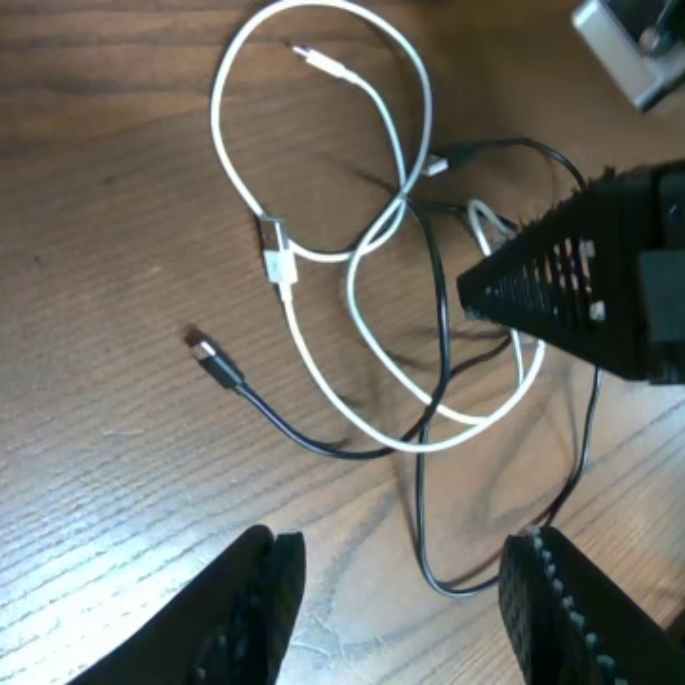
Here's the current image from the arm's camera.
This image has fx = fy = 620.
Is the small plug at (212,358) beyond where the jaws end up after a 0.11 m advance along their pointing direction?
=> Yes.
What's the sideways correction so the jaws line up with the small plug at (212,358)? (Unit: m) Round it.
=> left: 0.07
